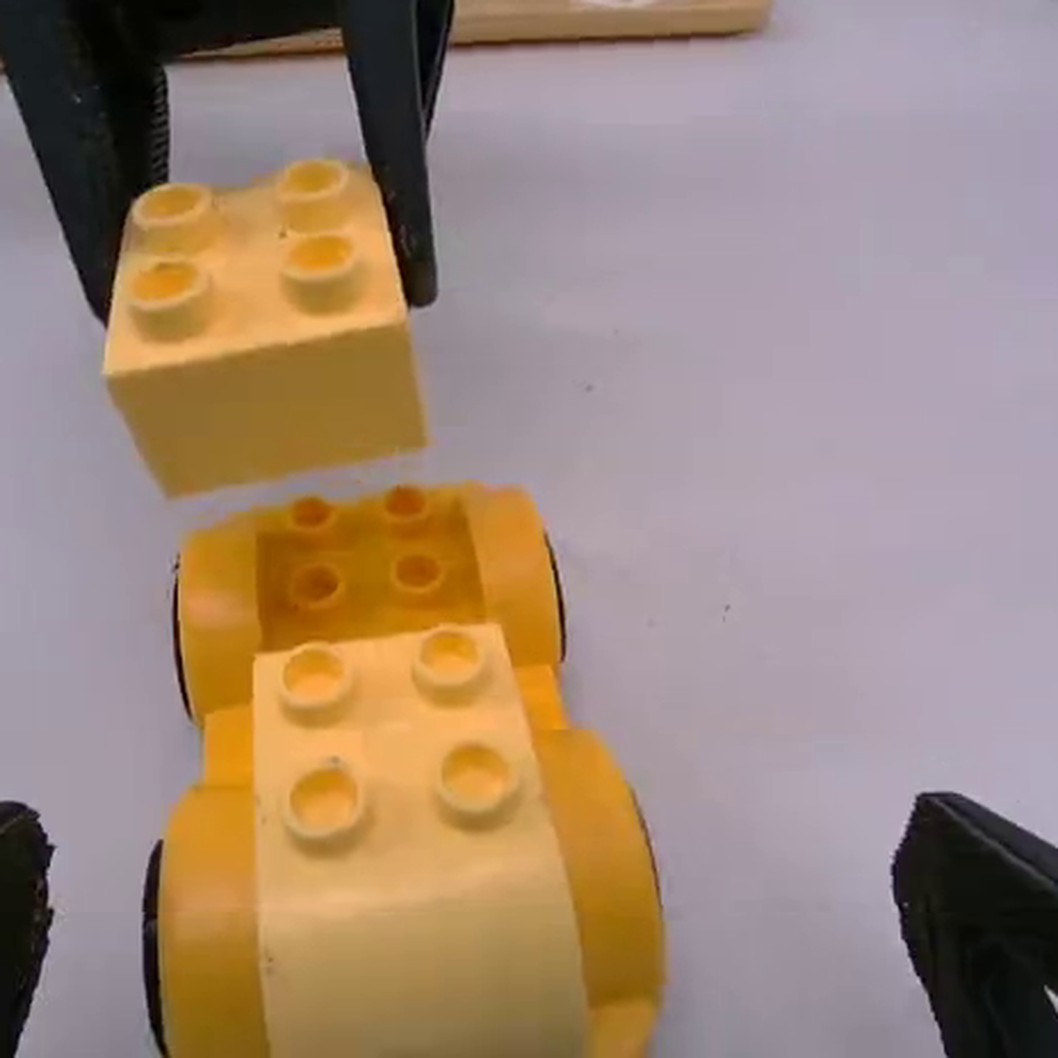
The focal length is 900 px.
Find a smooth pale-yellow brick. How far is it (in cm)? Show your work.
Pixel: (290, 397)
Endpoints: (107, 353), (402, 297)
Size in pixels = sqrt((402 - 107)^2 + (353 - 297)^2) = 300 px
Real size ≈ 3.1 cm
Distance from the camera = focal length * real size / size in pixels = 900 * 3.1 / 300 = 9.3 cm
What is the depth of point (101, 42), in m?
0.130
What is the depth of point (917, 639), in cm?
16.4
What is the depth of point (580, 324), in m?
0.239
